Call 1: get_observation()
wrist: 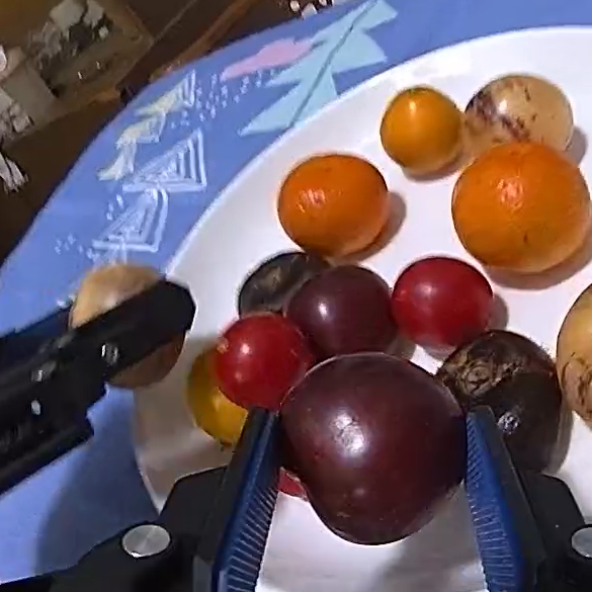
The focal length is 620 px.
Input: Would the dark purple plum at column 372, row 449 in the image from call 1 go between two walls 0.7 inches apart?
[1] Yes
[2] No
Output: 2
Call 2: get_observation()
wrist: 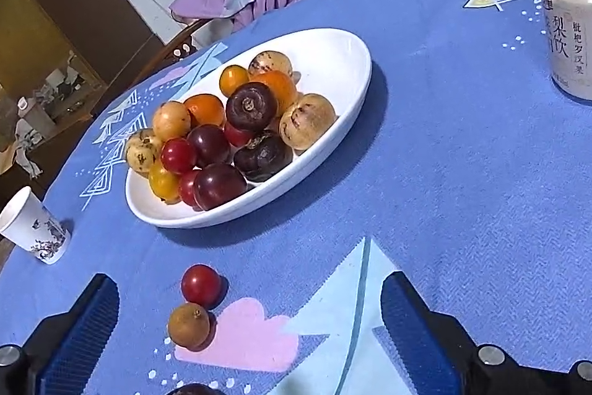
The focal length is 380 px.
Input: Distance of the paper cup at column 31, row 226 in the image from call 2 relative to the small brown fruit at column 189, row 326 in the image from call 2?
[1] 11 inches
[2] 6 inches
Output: 1
